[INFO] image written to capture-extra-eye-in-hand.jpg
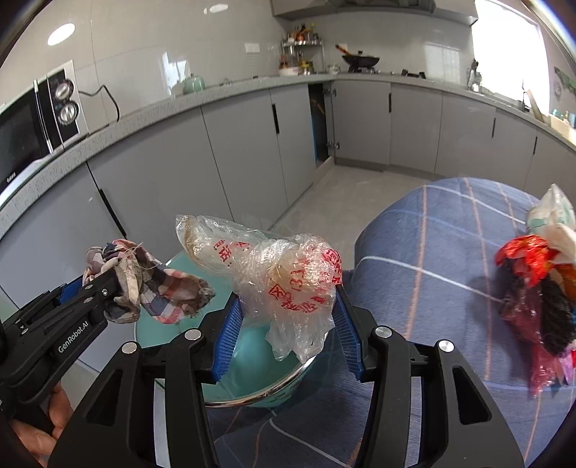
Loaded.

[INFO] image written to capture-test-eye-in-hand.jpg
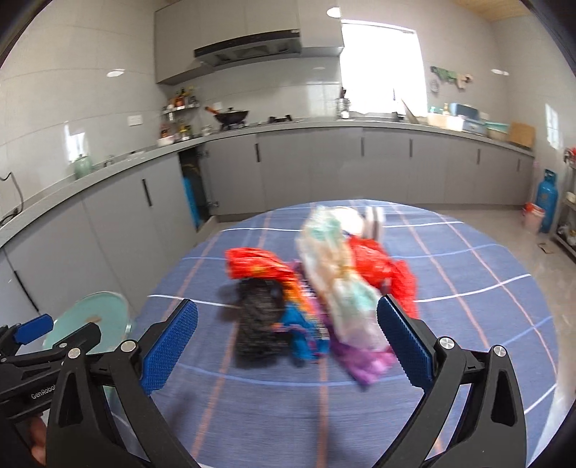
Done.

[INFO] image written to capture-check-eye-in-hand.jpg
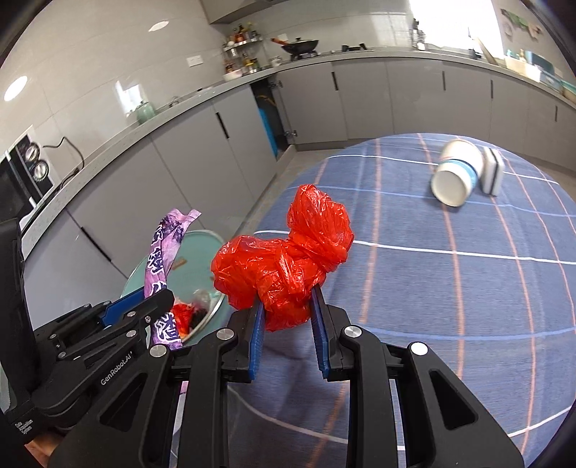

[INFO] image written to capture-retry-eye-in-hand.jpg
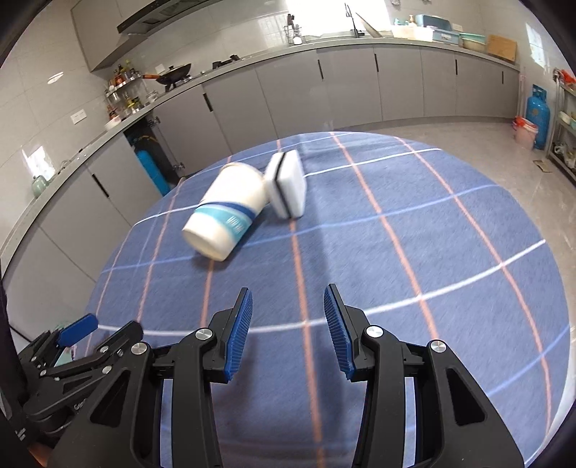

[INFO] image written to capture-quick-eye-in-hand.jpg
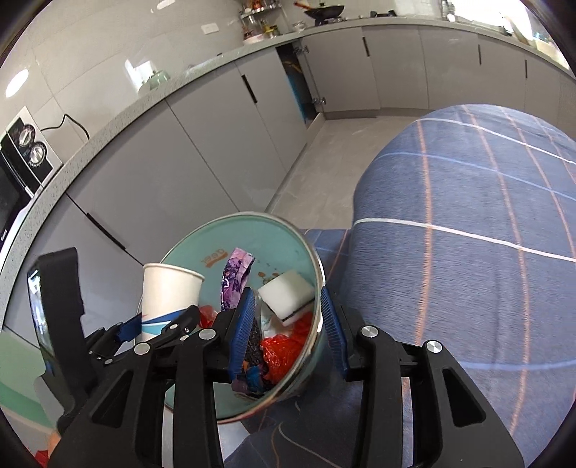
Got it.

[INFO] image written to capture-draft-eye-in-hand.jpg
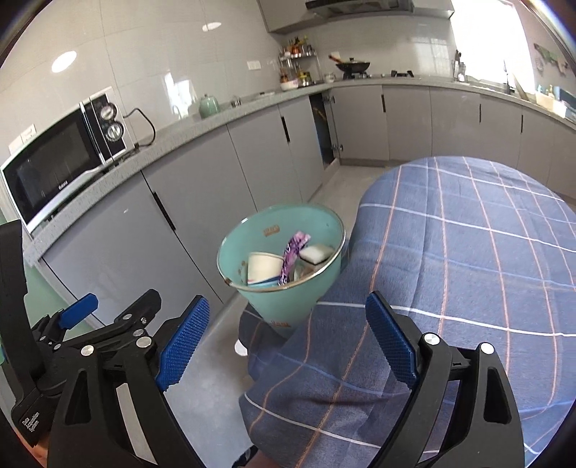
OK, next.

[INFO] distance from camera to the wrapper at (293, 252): 45.0cm
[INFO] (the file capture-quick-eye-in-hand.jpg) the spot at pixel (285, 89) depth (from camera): 104.1cm
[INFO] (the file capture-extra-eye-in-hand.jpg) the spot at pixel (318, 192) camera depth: 150.4cm
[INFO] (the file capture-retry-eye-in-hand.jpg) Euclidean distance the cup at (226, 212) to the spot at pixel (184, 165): 173.1cm
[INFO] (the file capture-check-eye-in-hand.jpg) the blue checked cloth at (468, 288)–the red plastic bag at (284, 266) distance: 18.1cm
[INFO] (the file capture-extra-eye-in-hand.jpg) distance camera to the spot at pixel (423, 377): 6.0cm
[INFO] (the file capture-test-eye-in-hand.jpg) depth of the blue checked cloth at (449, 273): 24.8cm
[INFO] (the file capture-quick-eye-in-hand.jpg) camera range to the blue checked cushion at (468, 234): 12.3cm
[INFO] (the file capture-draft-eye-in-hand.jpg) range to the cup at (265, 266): 40.6cm
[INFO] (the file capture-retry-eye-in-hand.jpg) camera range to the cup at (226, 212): 19.9cm
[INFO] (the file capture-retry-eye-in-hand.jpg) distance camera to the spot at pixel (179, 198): 32.5cm
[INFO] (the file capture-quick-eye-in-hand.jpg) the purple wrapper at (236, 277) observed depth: 25.2cm
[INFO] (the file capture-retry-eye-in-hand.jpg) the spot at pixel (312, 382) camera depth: 12.6cm
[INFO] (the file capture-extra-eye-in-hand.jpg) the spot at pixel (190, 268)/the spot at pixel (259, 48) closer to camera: the spot at pixel (190, 268)
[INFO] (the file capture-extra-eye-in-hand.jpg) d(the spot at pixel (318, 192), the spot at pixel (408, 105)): 93.1cm
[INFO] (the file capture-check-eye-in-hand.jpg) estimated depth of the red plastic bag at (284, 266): 10.7cm
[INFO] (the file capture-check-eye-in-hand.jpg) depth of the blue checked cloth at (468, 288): 15.1cm
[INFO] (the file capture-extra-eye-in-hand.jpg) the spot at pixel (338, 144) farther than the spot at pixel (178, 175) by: 106.6cm
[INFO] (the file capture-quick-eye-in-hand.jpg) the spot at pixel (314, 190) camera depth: 114.2cm
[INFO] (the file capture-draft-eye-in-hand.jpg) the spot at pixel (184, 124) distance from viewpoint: 115.0cm
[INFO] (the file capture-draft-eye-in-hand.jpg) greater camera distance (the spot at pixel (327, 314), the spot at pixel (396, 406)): the spot at pixel (327, 314)
